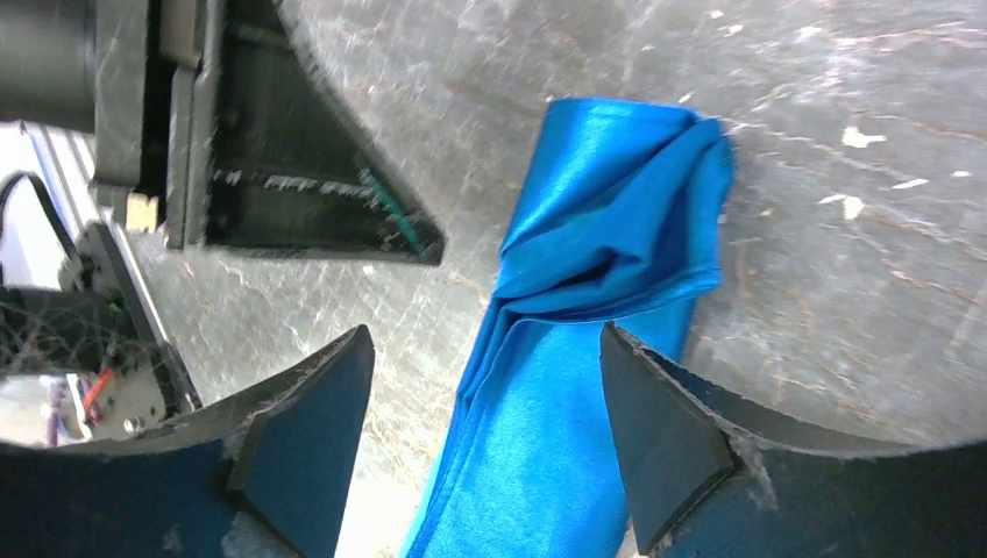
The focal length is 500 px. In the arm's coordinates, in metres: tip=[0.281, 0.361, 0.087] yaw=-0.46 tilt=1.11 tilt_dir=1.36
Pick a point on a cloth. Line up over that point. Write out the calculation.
Cloth: pixel (625, 285)
Spot straight below the gripper: (551, 343)
Offset right in the image ~ 0.033 m
Offset up in the image ~ 0.019 m
Image right, in the arm's axes = (cos(yaw), sin(yaw)) = (cos(-0.46), sin(-0.46)) = (0.896, -0.444)
Image up, in the arm's axes = (-sin(yaw), cos(yaw)) = (0.444, 0.896)
Move = offset right * image right + offset up * image up = 0.033 * (0.896, -0.444) + 0.019 * (0.444, 0.896) = (0.038, 0.002) m
Goal = tip + move = (0.281, 0.361) + (0.038, 0.002) = (0.319, 0.363) m
Distance to move = sqrt(0.038**2 + 0.002**2) = 0.038 m
Lined up before the move (within 0.02 m)? 0.038 >= 0.02, so no
